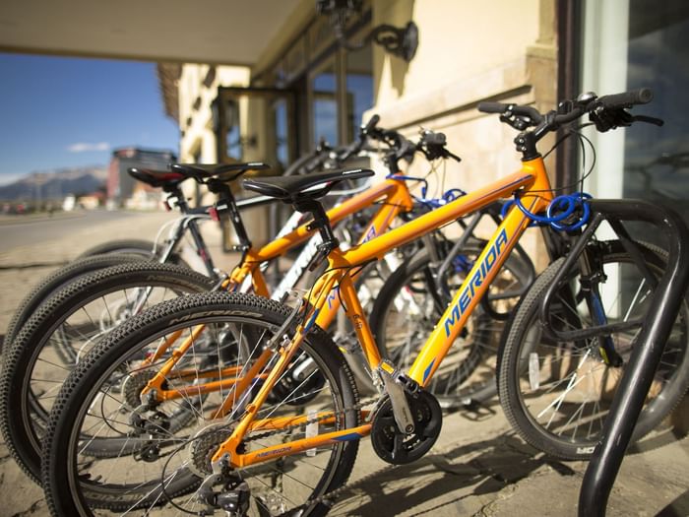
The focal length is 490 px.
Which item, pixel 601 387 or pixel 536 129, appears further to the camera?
pixel 601 387

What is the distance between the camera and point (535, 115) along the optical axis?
6.31 feet

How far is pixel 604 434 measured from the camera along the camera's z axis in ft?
4.88

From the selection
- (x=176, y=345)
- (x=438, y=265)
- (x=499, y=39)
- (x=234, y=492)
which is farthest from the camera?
(x=499, y=39)

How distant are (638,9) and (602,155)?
2.44 ft

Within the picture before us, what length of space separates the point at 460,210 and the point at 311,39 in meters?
5.26

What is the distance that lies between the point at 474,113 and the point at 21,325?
264cm

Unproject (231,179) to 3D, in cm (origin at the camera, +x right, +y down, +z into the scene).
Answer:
(-51, -35, 219)

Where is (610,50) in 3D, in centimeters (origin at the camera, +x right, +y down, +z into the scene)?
(144, -112, 263)

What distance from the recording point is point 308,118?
711cm

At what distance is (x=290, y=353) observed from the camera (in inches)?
59.7

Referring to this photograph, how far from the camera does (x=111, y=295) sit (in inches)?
83.6

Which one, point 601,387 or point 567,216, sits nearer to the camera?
point 567,216

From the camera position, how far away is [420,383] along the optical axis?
171 centimetres

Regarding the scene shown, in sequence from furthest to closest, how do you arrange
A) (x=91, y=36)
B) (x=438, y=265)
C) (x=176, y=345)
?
1. (x=91, y=36)
2. (x=438, y=265)
3. (x=176, y=345)

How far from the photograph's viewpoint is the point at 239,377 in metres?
1.61

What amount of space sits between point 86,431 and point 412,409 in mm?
1416

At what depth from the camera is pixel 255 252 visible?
202 cm

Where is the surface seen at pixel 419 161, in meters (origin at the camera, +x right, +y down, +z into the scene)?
(0.56, -0.72, 3.60)

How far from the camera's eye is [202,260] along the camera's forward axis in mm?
2484

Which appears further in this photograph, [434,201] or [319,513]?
[434,201]

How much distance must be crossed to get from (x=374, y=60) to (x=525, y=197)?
9.74 feet

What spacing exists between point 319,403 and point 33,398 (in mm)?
1343
